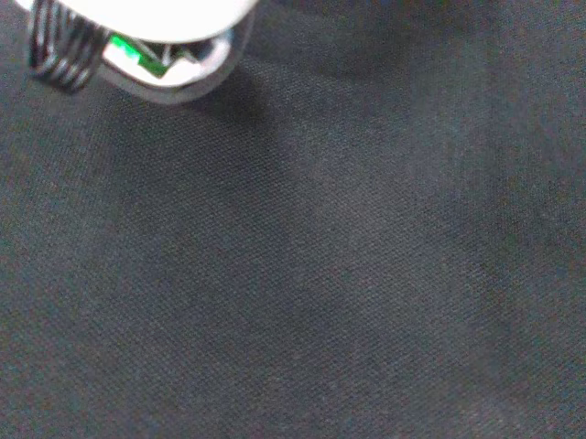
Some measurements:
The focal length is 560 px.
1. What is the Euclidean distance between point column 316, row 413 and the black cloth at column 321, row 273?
approx 27 millimetres
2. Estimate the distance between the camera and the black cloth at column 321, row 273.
I'd estimate 116 millimetres.
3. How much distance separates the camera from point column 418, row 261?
The depth is 121 millimetres.
